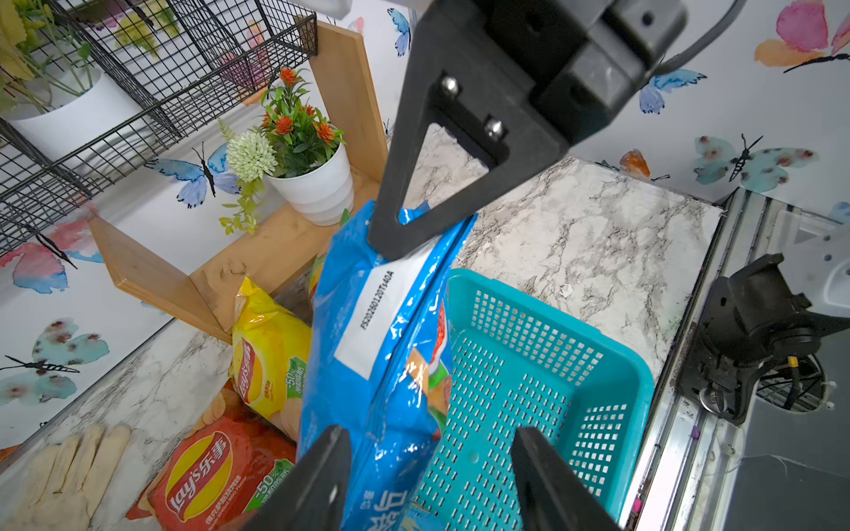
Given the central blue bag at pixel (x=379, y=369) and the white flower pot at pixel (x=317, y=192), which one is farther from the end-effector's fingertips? the white flower pot
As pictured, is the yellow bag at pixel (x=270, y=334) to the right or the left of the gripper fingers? left
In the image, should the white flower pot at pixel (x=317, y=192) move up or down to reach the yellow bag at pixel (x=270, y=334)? down
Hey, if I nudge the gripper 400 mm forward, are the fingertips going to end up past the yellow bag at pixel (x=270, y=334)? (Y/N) Y
